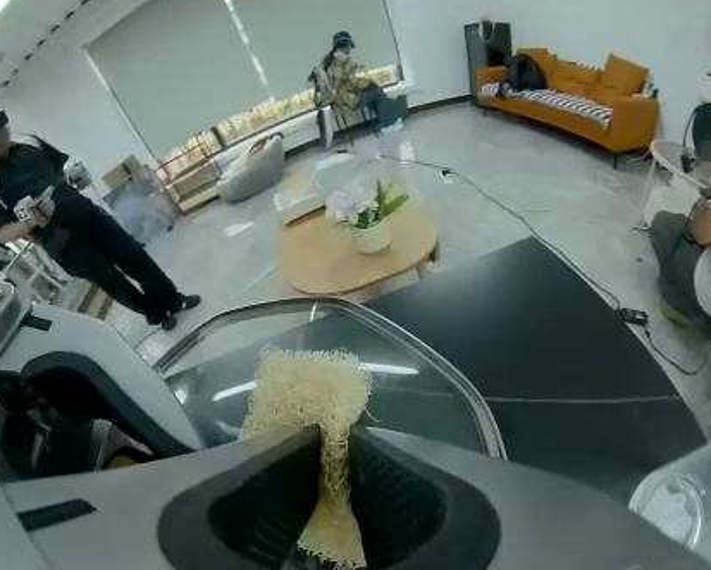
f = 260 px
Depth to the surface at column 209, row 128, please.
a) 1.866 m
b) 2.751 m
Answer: b
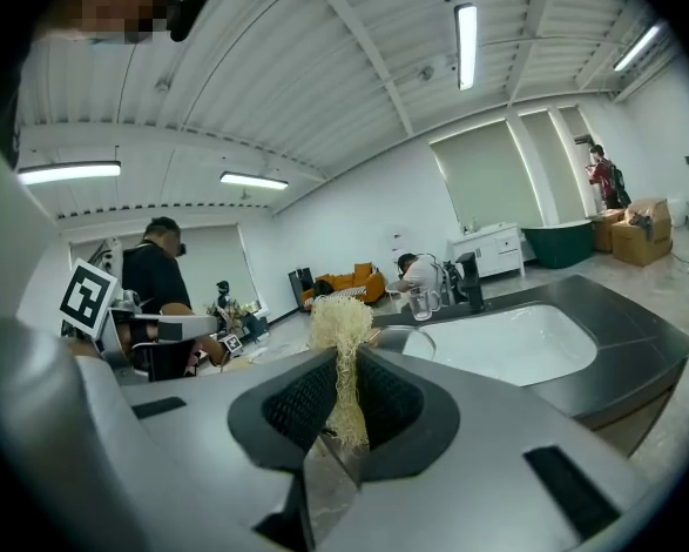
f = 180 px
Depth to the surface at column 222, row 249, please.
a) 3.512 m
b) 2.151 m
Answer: a
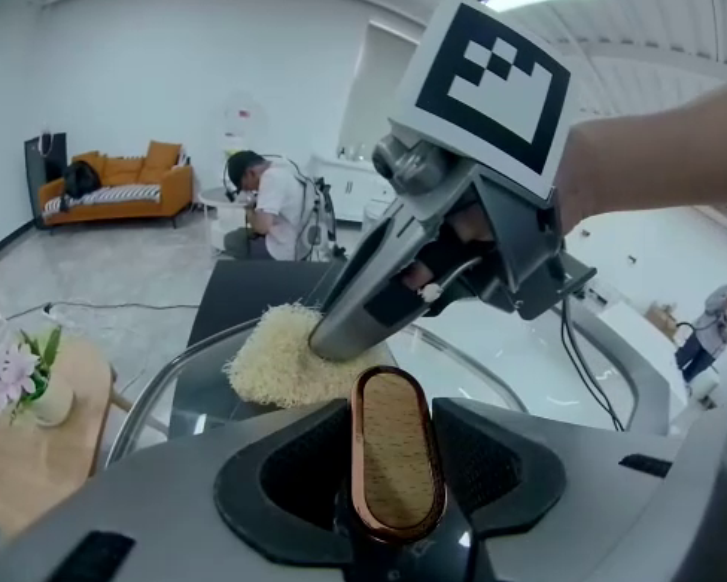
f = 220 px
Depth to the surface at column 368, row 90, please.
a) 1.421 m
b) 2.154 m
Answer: b
